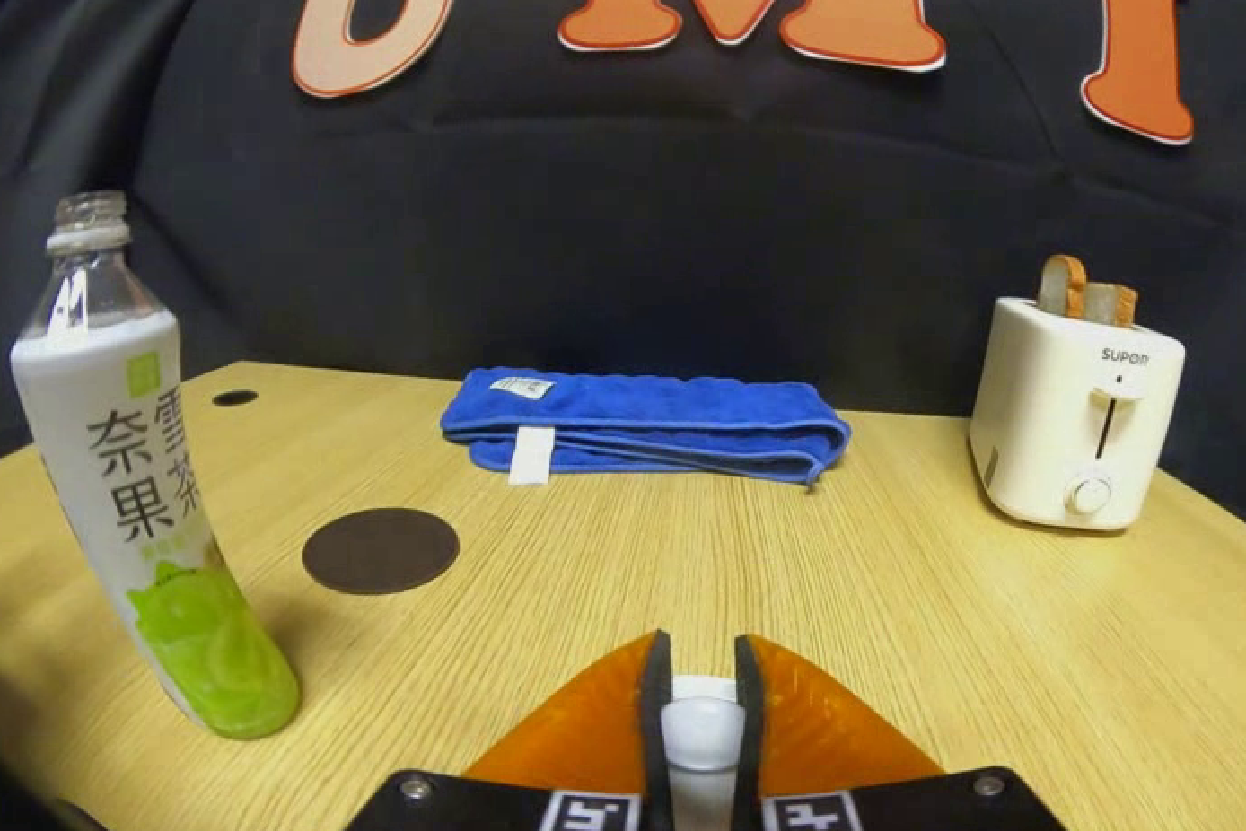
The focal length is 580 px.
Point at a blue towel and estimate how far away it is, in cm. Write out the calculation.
Position in the image: (640, 424)
Endpoints: (442, 417), (848, 433)
Size in pixels = √((848 − 442)² + (433 − 417)²) = 406 px
True size ≈ 37.3 cm
Distance from the camera = focal length × true size ÷ size in pixels = 580 × 37.3 ÷ 406 = 53.3 cm
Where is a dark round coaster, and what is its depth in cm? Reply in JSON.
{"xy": [383, 550], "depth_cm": 30.2}
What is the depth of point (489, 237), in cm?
57.9
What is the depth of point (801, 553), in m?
0.346
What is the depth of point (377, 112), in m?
0.500
